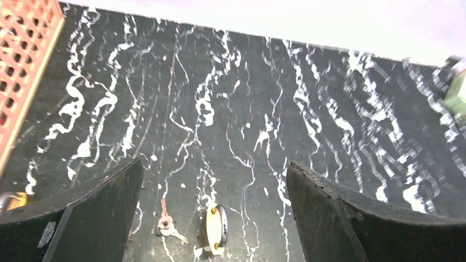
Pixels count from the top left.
Q1. I need the approach-axis distance from the fingertips to the silver key at 168,232. Measure in centimetres. Number only.
A1. 1.1

Q2. would 30cm of forward travel leave the gripper short of the orange organiser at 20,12
A2. no

Q3. Is the orange organiser found on the right side of the jaws from the camera's view?
A3. no

Q4. Identify whether the silver key at 168,232 is left or right of the gripper in the image.
A4. left

